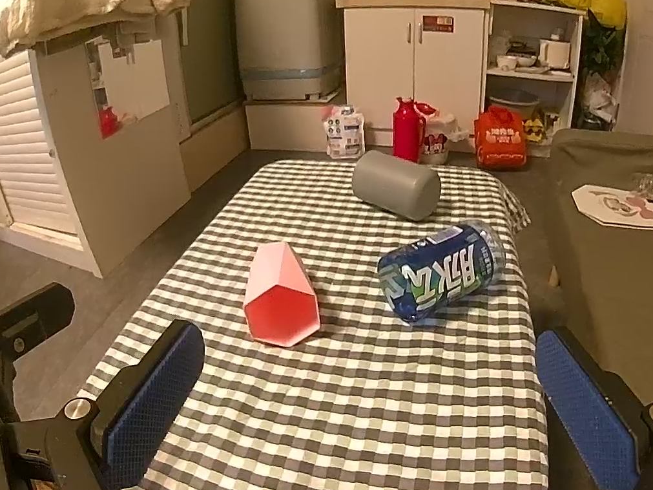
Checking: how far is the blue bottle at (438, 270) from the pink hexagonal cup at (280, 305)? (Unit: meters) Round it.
0.14 m.
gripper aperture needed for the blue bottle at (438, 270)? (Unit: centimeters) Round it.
6 cm.
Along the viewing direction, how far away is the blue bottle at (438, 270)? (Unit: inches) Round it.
13 in.
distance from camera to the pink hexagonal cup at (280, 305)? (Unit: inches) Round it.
13 in.
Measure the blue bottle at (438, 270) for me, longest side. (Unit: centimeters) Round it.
12 cm.
